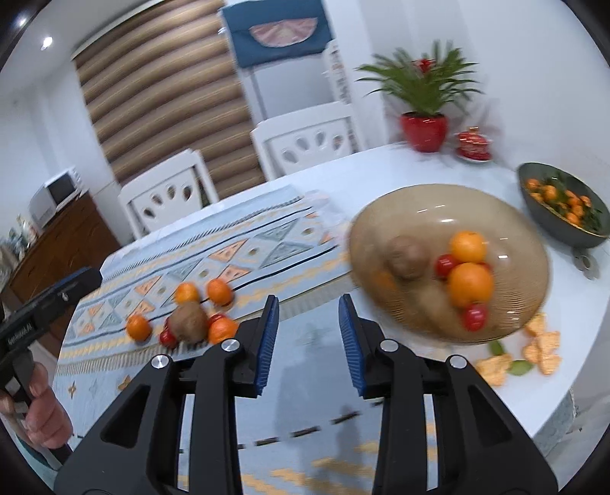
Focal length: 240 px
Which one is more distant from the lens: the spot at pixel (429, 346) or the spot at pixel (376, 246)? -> The spot at pixel (376, 246).
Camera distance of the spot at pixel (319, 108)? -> ~0.704m.
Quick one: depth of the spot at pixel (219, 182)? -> ~1.832m.
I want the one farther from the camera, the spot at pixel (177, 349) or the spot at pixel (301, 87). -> The spot at pixel (301, 87).
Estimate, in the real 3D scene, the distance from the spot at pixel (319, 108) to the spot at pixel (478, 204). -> ~0.614m.
